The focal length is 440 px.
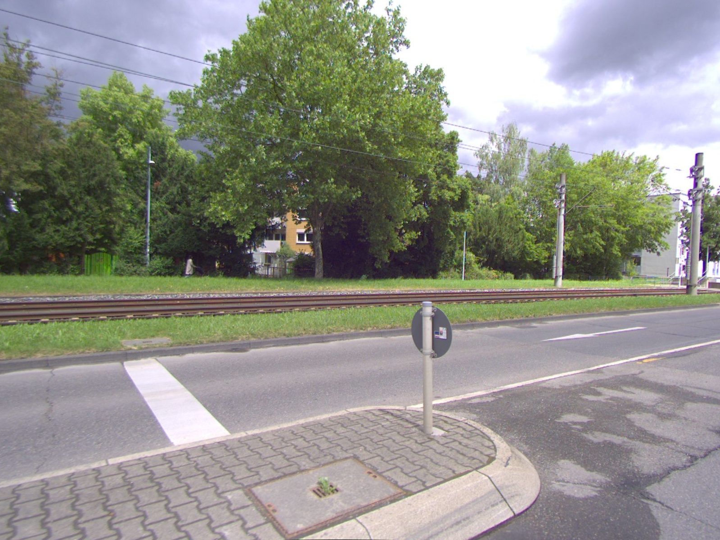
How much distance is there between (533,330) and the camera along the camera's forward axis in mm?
10633

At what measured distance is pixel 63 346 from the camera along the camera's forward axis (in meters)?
6.36

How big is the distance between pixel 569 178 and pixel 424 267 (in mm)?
20138

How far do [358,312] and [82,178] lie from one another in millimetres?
22389

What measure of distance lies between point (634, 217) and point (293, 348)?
63.6 metres

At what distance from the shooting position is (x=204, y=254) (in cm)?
3123

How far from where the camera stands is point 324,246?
37.1 m

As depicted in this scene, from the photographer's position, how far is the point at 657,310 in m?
16.3

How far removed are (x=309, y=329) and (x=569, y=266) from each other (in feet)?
192

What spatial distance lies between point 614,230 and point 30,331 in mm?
64008

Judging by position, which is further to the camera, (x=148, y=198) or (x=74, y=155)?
(x=148, y=198)

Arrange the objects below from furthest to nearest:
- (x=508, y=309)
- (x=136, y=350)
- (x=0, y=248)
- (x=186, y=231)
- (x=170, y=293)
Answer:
(x=186, y=231) > (x=0, y=248) > (x=170, y=293) > (x=508, y=309) > (x=136, y=350)

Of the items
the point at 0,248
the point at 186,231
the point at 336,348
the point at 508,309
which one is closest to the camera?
the point at 336,348

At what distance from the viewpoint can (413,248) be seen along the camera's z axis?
42162 millimetres

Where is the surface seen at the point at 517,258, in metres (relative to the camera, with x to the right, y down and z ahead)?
(18.34, -1.24, 52.69)

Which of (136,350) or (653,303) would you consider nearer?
(136,350)

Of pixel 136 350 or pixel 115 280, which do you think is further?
pixel 115 280

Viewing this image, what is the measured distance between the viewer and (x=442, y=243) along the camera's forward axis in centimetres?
3776

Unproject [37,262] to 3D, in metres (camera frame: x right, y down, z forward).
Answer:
(-18.56, -0.41, 24.76)

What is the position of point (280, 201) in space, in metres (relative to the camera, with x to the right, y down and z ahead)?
(-4.40, -3.58, 24.09)

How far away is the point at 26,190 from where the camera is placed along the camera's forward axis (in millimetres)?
23841

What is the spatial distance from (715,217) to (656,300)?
56.4m

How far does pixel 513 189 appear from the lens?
54484 mm
